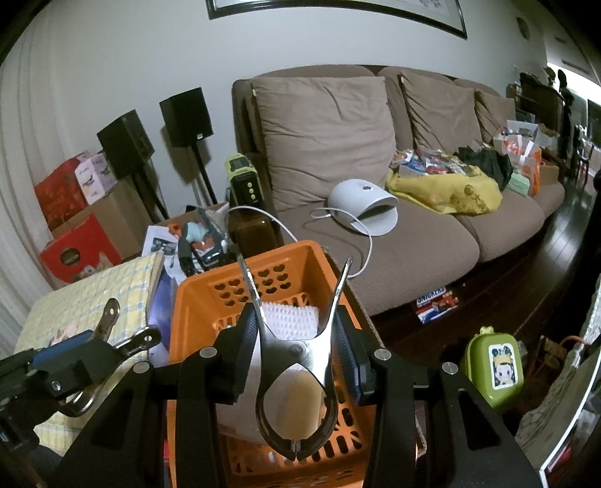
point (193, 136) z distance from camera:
779 mm
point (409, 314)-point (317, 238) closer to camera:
point (317, 238)
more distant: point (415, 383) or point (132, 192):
point (132, 192)
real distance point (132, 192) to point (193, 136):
348 mm
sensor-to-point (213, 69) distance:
761 mm
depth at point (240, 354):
82 mm
